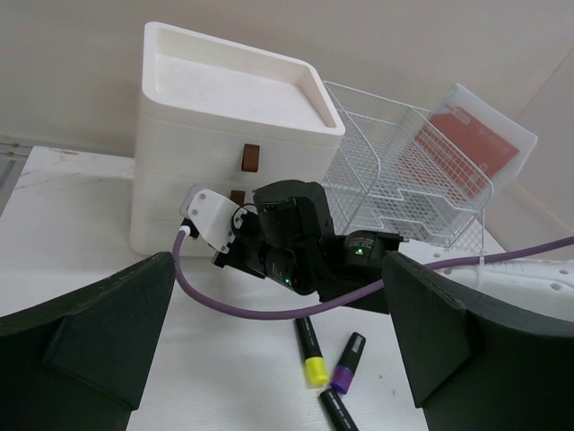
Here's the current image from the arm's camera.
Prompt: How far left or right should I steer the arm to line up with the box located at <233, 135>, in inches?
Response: Left by 2.4 inches

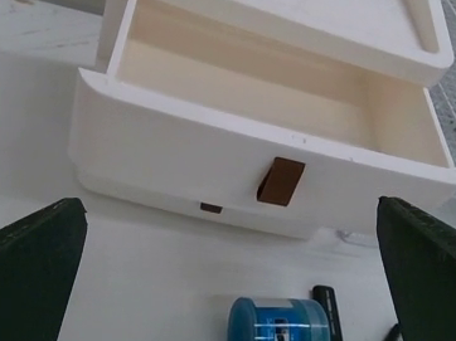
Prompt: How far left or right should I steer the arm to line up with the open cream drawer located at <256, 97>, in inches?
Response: Right by 0.6 inches

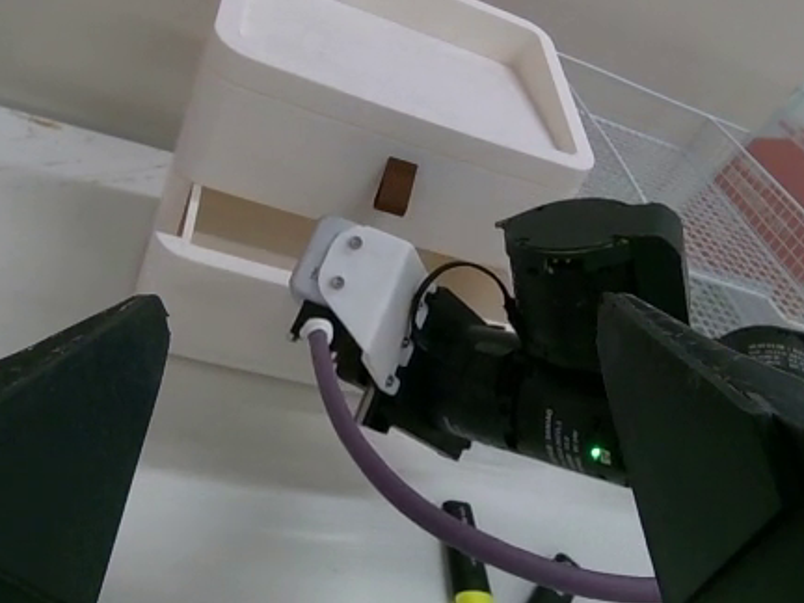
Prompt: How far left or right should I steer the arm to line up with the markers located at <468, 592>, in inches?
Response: Right by 1.9 inches

